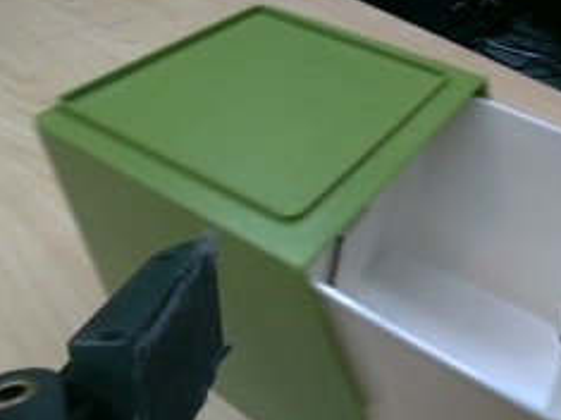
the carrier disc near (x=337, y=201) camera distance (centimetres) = not in view
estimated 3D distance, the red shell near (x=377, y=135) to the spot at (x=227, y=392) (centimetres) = not in view
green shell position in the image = (x=249, y=146)
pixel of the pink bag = no pink bag in this image
